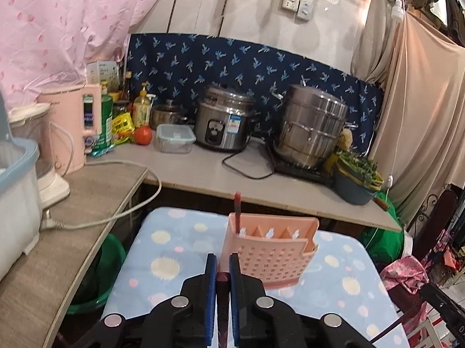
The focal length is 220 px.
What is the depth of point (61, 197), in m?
0.408
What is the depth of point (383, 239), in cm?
86.3
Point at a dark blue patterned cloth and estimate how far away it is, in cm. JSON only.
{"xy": [179, 64], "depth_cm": 94.2}
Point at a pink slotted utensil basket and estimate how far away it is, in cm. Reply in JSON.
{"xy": [276, 248], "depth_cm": 36.2}
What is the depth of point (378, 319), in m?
0.369
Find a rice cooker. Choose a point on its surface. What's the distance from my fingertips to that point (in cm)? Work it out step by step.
Where the fingertips would meet: at (222, 259), depth ≈ 13.1 cm
Rice cooker: at (225, 114), depth ≈ 80.8 cm
Forward = object depth − fingertip depth = 80.8 − 13.1 = 67.7 cm
Right of the fingertips ≈ 0.9 cm
Down from the fingertips ≈ -38.1 cm
Straight-line distance = √(forward² + right² + down²) = √(67.7² + 0.9² + (-38.1)²) = 77.7 cm
